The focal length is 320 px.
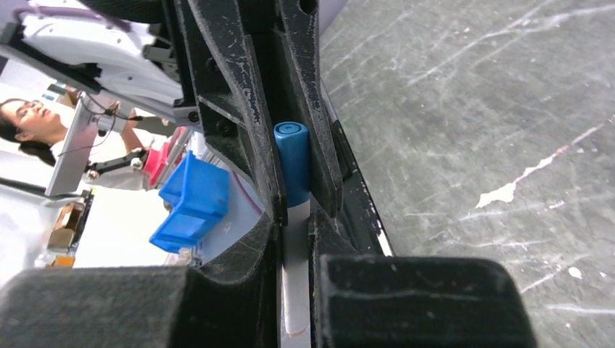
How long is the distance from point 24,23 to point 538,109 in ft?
1.716

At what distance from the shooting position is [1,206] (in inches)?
98.48

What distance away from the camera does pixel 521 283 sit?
9.96 inches

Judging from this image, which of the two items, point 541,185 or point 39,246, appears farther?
point 39,246

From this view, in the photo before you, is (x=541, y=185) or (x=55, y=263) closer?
(x=541, y=185)

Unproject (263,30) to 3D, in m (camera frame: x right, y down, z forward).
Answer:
(-0.020, -0.058, 0.127)

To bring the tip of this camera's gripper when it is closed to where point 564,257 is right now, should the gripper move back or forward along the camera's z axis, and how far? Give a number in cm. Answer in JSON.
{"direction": "forward", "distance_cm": 8.8}

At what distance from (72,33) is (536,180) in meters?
0.461

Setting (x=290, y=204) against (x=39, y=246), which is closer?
(x=290, y=204)

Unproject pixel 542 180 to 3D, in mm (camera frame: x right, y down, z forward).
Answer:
(195, 6, 266)

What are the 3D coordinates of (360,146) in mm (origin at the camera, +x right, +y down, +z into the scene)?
(68, -37, 459)

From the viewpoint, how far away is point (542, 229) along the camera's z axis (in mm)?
255

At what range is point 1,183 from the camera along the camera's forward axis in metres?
2.582

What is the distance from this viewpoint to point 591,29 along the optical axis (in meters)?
0.274

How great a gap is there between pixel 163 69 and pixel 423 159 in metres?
0.295

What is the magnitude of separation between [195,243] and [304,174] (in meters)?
0.789

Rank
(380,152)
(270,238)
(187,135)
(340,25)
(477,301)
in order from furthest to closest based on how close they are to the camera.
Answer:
(187,135) → (340,25) → (380,152) → (270,238) → (477,301)

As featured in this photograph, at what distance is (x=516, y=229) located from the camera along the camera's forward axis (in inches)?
10.59

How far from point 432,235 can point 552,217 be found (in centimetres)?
10.6

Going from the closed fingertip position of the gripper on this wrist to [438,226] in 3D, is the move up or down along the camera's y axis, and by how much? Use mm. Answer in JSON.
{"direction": "down", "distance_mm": 37}

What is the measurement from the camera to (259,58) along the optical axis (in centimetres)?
12.5

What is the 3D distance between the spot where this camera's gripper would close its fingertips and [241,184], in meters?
0.602

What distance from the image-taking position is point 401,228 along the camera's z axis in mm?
359

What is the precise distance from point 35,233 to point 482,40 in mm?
3348

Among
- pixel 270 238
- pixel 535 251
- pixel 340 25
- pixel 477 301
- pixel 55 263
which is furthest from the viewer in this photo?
pixel 55 263

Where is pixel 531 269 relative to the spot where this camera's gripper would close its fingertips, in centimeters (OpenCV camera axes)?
(18.2, 5.9, 10.2)

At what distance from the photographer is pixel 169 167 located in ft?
4.504
